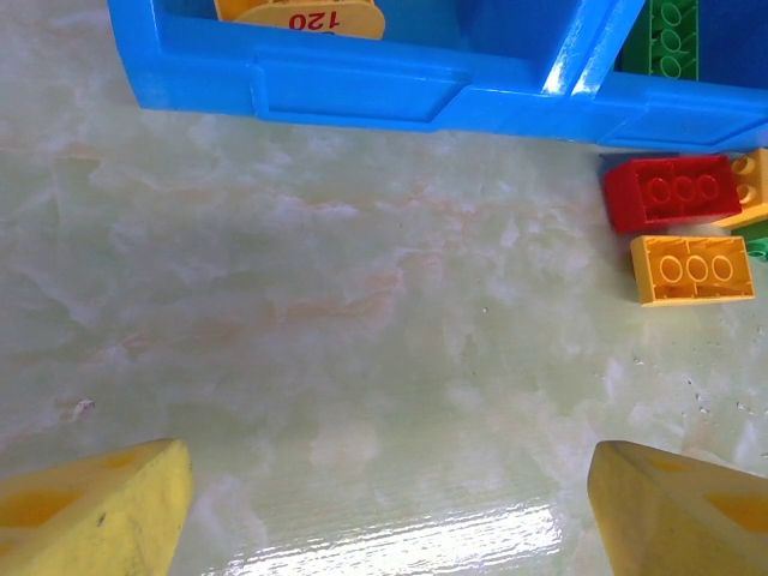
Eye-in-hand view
The photo shows the blue tray seen at (348, 87), relative to the green lego seen at (672, 36), on the left.
For the red lego seen at (672, 192) to get to the blue tray seen at (348, 87), it must be dragged across the image to the left.
Best lateral move for the gripper to clear the orange lego seen at (694, 268): left.
Vertical direction in the photo, the orange lego seen at (694, 268) to the green lego seen at (672, 36): up.
Toward the red lego seen at (672, 192), the green lego seen at (672, 36) must move in the image in this vertical direction: down.
the depth move for the blue tray seen at (348, 87) to reach the green lego seen at (672, 36), relative to the camera, is farther
The vertical direction in the image that takes the gripper away from the blue tray seen at (348, 87) is down.
